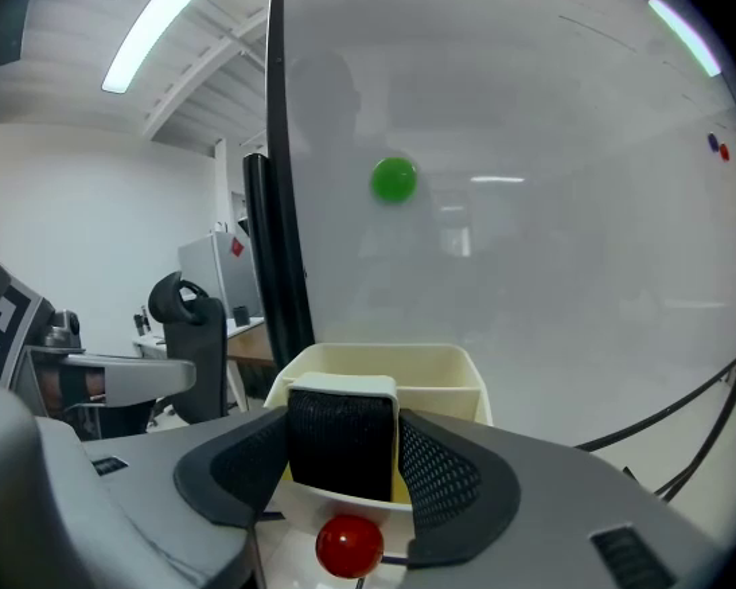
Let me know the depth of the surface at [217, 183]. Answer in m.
Somewhere near 2.127m.
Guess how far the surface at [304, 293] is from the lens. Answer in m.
About 0.159m.
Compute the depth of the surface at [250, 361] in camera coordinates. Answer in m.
Its depth is about 0.739m.
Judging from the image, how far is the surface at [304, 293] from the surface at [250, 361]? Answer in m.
Roughly 0.776m.
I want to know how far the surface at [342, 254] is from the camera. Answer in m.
0.150m.
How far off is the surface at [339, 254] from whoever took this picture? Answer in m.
Somewhere near 0.150m.
